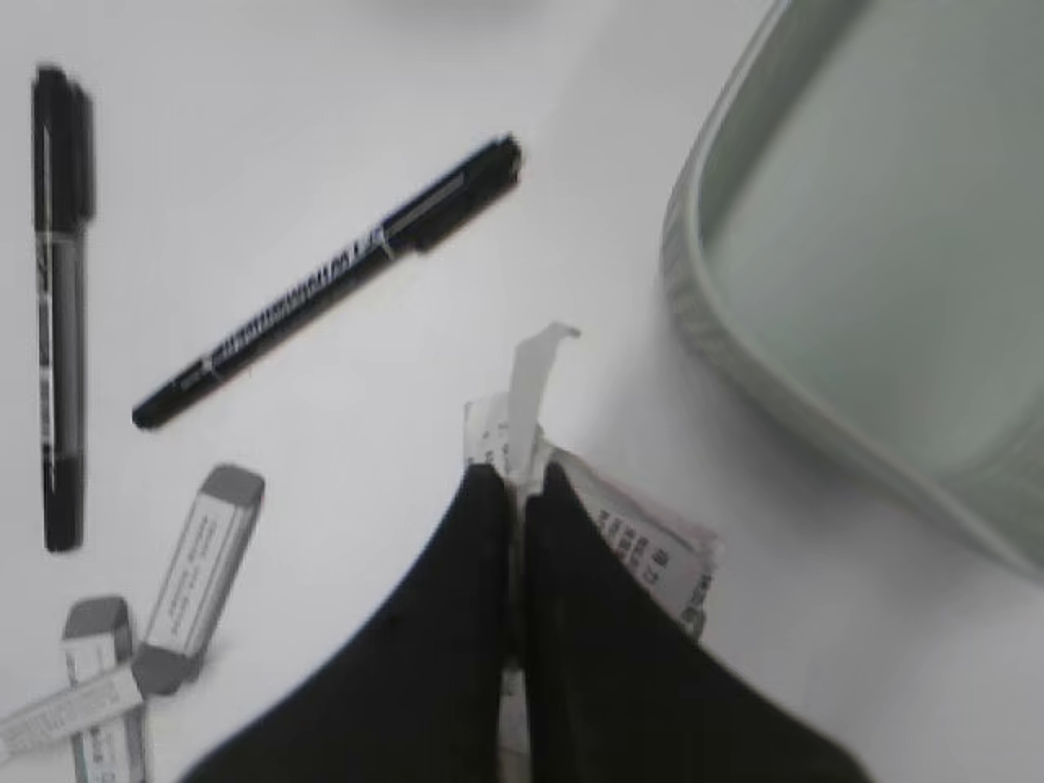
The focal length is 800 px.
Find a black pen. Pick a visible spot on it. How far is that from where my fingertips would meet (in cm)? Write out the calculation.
Where the fingertips would meet: pixel (517, 529), depth ≈ 12.1 cm
Black pen: pixel (459, 196), depth ≈ 24.0 cm
Ahead = object depth - fingertip depth = 24.0 - 12.1 = 11.9 cm
Right of the fingertips ≈ -1.9 cm
Down from the fingertips ≈ -7.5 cm
Straight-line distance = sqrt(ahead^2 + right^2 + down^2) = sqrt(11.9^2 + (-1.9)^2 + (-7.5)^2) = 14.2 cm
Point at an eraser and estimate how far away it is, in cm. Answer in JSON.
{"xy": [95, 640], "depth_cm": 23.2}
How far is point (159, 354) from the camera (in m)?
0.245
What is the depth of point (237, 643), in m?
0.245
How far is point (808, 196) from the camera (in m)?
0.250
